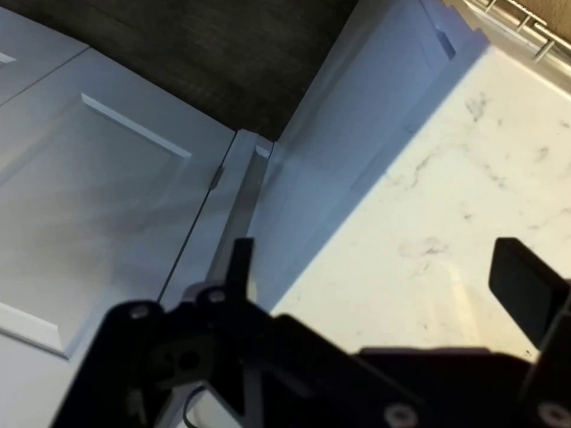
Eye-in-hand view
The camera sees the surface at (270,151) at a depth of 126.6 centimetres.
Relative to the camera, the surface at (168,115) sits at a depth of 116.4 centimetres.
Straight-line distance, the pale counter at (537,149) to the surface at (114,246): 72.6 centimetres.
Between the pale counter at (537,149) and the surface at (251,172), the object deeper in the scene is the surface at (251,172).
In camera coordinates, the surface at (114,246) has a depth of 82.0 centimetres.
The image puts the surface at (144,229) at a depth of 88.4 centimetres.
